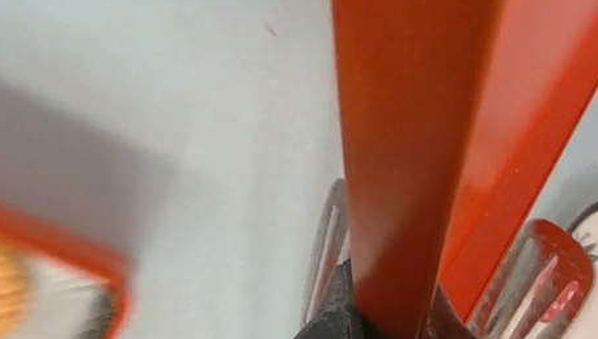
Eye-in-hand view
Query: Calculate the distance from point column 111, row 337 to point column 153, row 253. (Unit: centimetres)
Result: Point column 111, row 337 and point column 153, row 253 are 4.2 centimetres apart.
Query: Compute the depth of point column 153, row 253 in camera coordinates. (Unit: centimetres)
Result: In camera coordinates, point column 153, row 253 has a depth of 27.9 centimetres.
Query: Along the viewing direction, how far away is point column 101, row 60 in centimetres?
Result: Along the camera's viewing axis, point column 101, row 60 is 27.3 centimetres out.
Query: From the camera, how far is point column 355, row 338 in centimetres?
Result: The camera is separated from point column 355, row 338 by 9.4 centimetres.
